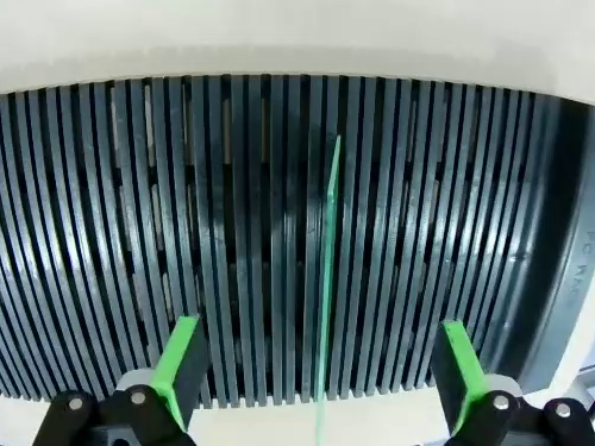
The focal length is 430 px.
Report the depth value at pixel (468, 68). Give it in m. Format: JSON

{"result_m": 0.190}

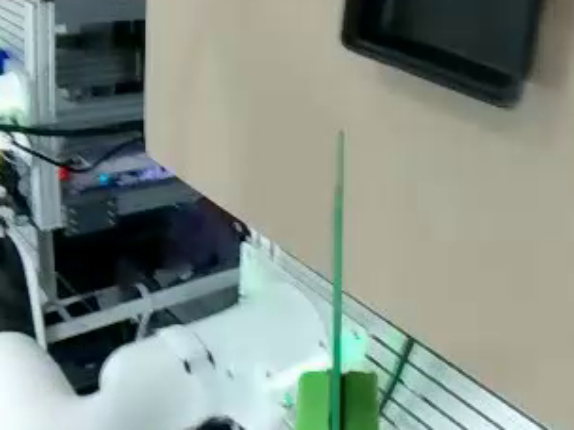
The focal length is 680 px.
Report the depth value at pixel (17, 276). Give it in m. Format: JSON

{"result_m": 1.720}

